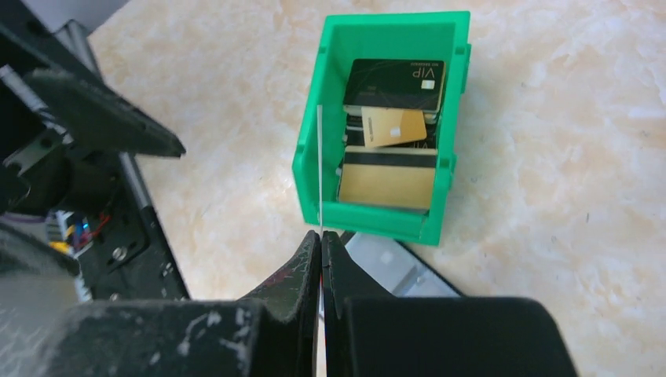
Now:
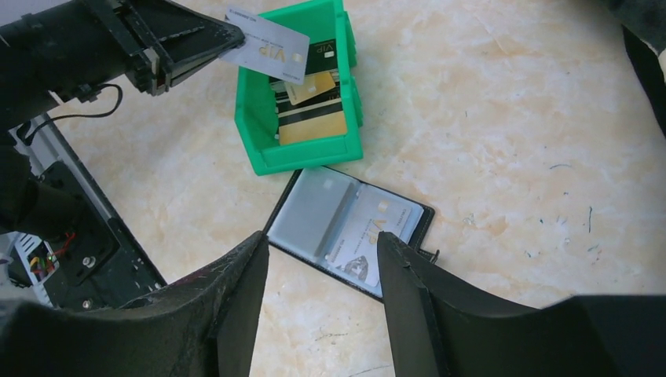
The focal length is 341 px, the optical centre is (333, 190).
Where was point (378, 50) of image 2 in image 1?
[492, 85]
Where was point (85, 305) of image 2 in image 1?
[114, 297]
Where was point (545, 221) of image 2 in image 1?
out of view
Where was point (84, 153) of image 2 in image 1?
hidden
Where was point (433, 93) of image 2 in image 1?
[551, 173]
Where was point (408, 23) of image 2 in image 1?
[546, 55]
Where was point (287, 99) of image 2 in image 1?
[360, 129]
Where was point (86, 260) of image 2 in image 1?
[117, 252]
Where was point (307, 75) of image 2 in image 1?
[393, 109]
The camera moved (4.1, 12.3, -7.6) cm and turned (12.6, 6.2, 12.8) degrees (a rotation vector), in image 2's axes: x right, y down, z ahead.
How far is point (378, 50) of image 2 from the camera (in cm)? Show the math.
Match in image 1: (492, 85)
Lens distortion: small
Without the rotation = (492, 85) rotated by (-12.6, -6.2, -12.8) degrees = (426, 140)
Disparity in y = 140 - 50 = 90 px
Pixels from centre = 140 - 190 = -50 px
Depth = (focal length * move down - pixels from centre * move ahead) / disparity = (341 * 12.3 - (-50) * (-7.6)) / 90 = (4194.3 - 380) / 90 = 3814.3 / 90 = 42.4 cm
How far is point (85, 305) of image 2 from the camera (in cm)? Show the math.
Match in image 1: (114, 297)
Lens distortion: small
Without the rotation = (114, 297) rotated by (-12.6, -6.2, -12.8) degrees = (71, 464)
Disparity in y = 464 - 305 = 159 px
Pixels from centre = 464 - 190 = 274 px
Depth = (focal length * move down - pixels from centre * move ahead) / disparity = (341 * 12.3 - 274 * (-7.6)) / 159 = (4194.3 - (-2082.4)) / 159 = 6276.7 / 159 = 39.5 cm
